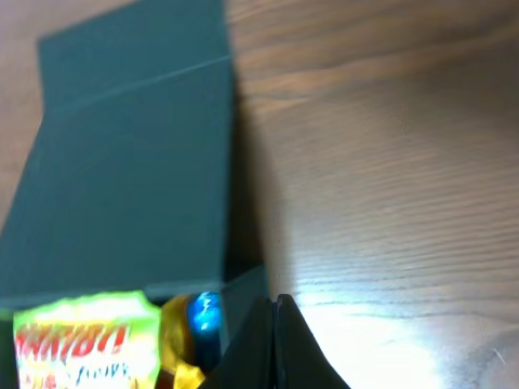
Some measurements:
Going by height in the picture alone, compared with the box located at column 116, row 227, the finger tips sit lower.
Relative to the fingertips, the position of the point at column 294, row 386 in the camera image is lower.
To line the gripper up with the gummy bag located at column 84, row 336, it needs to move 4.9in left.
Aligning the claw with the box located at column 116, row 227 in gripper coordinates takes 4.3in left and 2.1in down.
